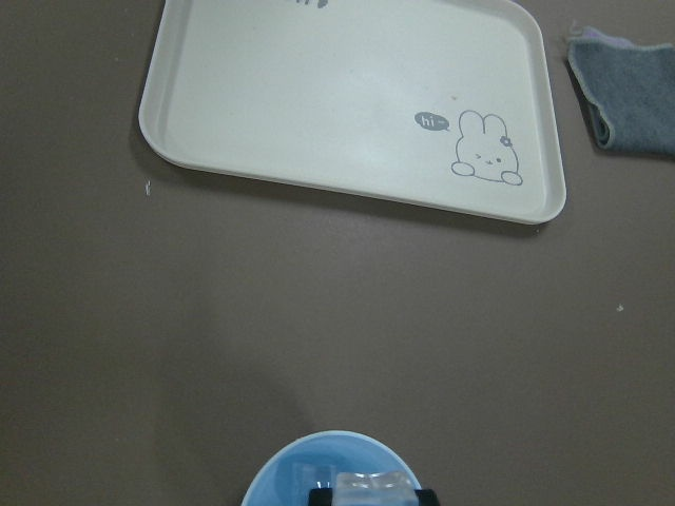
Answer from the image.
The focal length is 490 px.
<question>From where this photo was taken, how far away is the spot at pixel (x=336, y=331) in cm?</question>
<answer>30.1 centimetres.</answer>
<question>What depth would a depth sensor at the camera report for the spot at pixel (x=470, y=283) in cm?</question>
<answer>33.7 centimetres.</answer>
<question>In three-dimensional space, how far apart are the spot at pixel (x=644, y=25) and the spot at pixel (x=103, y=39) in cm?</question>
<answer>50.9 centimetres.</answer>
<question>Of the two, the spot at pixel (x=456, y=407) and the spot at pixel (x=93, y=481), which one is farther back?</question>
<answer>The spot at pixel (x=456, y=407).</answer>
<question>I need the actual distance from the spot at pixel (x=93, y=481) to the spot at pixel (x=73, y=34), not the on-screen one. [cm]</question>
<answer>27.9 centimetres.</answer>
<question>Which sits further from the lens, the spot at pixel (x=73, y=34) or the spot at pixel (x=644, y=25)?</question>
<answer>The spot at pixel (x=644, y=25).</answer>
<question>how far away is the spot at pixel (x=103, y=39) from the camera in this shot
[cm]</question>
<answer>33.1 centimetres.</answer>
